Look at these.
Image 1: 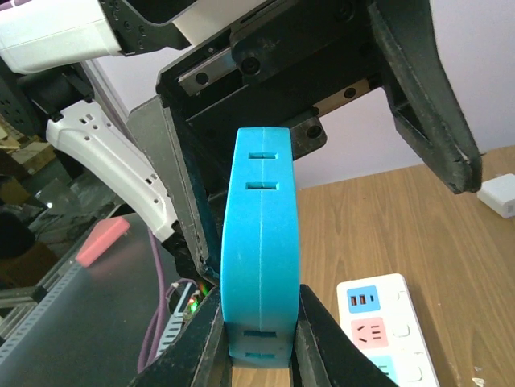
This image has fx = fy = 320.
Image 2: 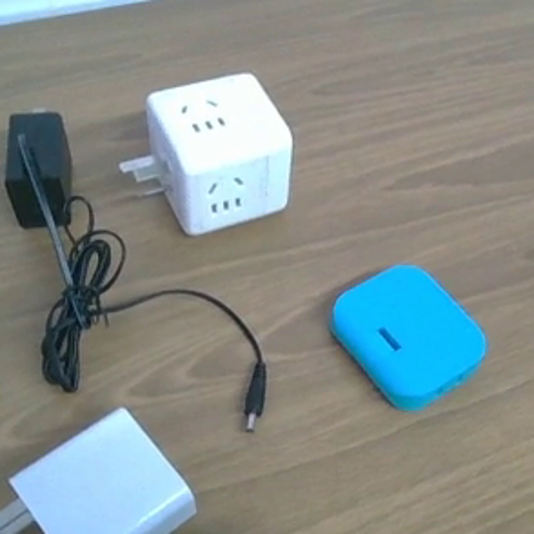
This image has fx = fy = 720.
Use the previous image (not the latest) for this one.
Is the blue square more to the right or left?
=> Right.
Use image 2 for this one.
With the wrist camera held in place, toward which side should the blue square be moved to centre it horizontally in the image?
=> Left.
